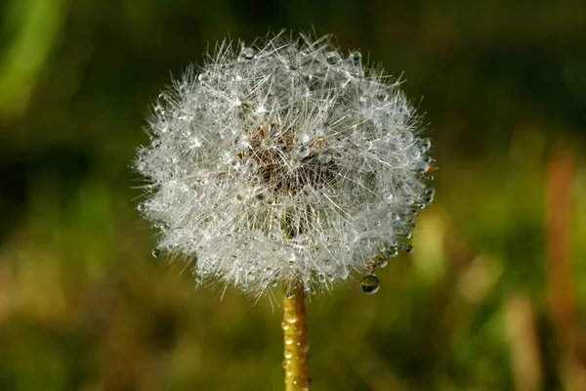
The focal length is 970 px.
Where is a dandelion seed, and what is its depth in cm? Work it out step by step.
Location: (284, 166)
Opposite edges: (138, 169), (431, 160)
Size in the image = √((431 - 138)² + (169 - 160)²) = 293 px
Actual size ≈ 4.2 cm
Depth = focal length · actual size / size in the image = 970 · 4.2 / 293 = 13.9 cm
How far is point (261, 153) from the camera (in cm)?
13.4
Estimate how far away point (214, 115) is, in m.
0.141
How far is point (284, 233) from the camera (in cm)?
13.4
